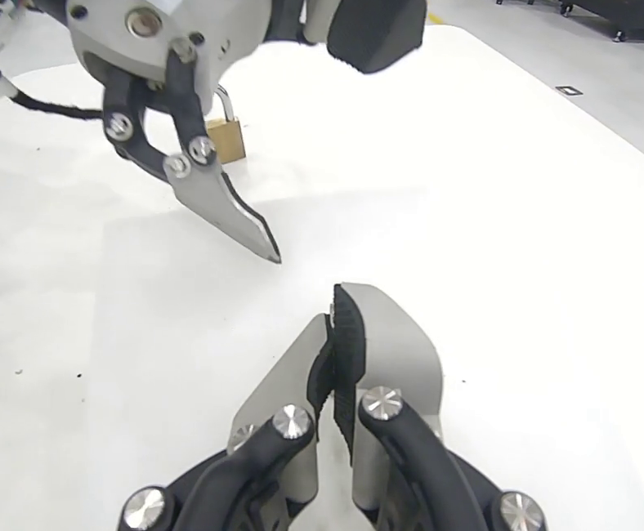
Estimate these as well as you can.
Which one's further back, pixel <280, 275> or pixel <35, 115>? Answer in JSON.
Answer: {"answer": "pixel <35, 115>"}
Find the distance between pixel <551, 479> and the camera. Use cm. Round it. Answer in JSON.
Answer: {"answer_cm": 16}
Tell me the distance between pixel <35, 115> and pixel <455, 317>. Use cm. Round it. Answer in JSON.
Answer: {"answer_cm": 47}
